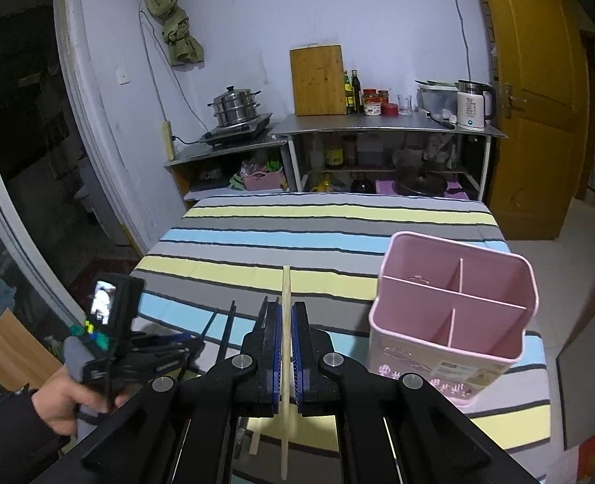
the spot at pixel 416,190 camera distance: 119.2 cm.
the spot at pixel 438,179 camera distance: 119.7 cm.
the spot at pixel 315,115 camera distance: 140.2 cm.
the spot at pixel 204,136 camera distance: 121.7 cm.
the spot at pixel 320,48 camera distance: 116.2 cm.
